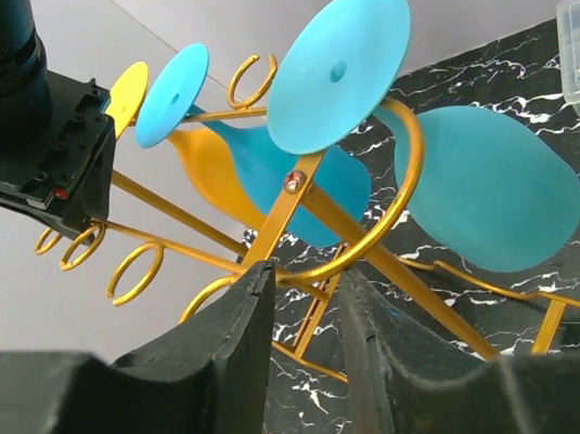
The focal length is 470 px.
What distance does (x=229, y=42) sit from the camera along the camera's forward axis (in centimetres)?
70.2

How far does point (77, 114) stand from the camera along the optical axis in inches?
10.06

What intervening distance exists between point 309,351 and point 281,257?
15.8 centimetres

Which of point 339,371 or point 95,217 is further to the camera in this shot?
point 339,371

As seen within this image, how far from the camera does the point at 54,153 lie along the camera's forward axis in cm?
24.4

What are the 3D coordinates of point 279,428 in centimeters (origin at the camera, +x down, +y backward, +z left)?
(24.9, -55.1, 1.2)

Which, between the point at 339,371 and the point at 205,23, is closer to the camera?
the point at 339,371

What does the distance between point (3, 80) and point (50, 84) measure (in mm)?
59

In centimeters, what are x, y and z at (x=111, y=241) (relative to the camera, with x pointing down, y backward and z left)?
(3.3, -62.7, 23.4)

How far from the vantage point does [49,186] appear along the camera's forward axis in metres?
0.24

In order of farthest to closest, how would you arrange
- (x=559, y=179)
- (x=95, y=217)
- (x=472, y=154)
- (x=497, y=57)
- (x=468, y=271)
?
(x=497, y=57) → (x=468, y=271) → (x=95, y=217) → (x=559, y=179) → (x=472, y=154)

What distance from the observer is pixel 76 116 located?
0.26m

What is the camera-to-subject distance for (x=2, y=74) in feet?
0.65

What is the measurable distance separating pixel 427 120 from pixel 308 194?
72 millimetres

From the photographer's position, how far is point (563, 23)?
0.48m

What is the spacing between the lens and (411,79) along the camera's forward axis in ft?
2.17

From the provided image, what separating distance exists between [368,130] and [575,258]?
34.6 centimetres

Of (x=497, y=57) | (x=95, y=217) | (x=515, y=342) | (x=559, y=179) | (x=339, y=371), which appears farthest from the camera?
(x=497, y=57)

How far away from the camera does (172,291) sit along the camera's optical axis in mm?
680

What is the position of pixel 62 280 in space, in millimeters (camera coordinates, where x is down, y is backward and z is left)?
(77, -577, 274)

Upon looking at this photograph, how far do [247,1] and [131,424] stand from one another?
0.66 metres

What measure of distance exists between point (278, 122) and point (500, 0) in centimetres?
46.8

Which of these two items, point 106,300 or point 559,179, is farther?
point 106,300
